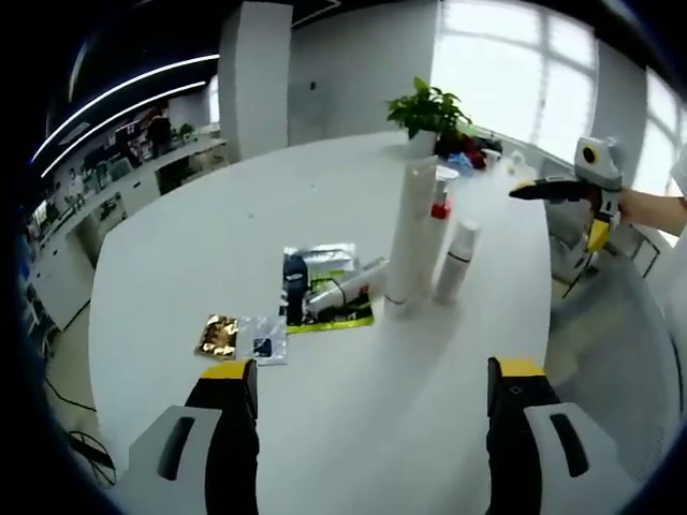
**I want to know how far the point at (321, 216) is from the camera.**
Close to 457 mm.

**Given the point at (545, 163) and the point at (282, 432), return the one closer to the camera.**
The point at (282, 432) is closest.

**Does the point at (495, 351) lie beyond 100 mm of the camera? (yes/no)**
yes

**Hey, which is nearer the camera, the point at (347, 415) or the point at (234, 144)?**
The point at (347, 415) is nearer the lens.

